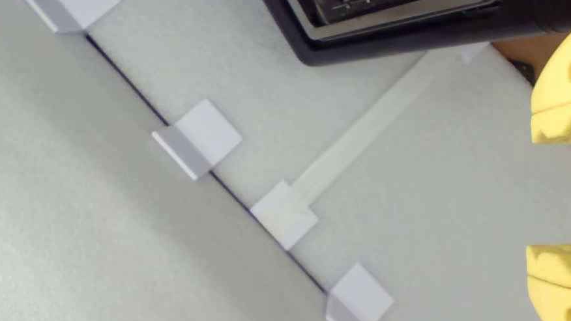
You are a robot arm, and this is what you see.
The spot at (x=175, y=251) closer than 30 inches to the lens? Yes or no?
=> Yes.
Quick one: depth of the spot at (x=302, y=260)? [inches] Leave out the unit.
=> 24.8
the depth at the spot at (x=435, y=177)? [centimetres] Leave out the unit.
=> 70.6
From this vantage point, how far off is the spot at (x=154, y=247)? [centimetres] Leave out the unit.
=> 46.9
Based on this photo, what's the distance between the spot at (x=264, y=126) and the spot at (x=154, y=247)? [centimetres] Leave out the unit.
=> 25.1
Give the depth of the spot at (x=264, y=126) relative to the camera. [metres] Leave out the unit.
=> 0.657
